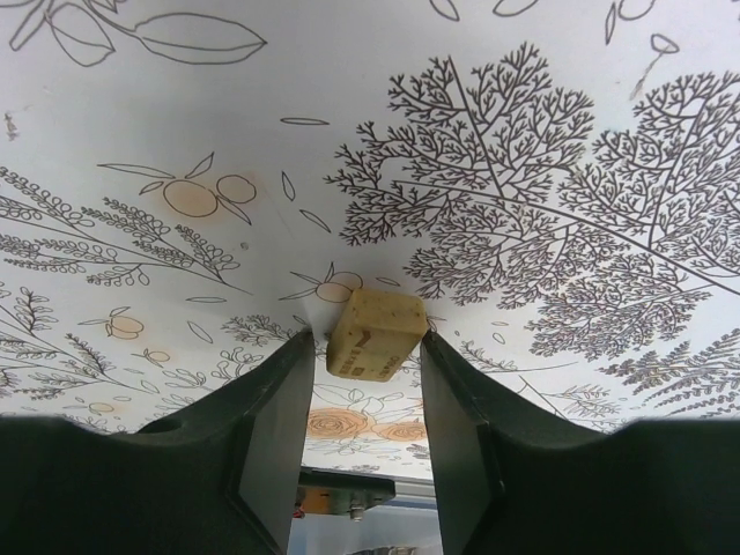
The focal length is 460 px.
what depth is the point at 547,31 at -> About 3.0 inches.
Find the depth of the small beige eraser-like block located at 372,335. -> The depth is 5.1 inches.
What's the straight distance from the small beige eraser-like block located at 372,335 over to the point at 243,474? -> Estimated: 2.6 inches.
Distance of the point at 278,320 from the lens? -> The camera is 5.6 inches from the point at 278,320.
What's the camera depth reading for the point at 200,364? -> I'd say 6.4 inches.
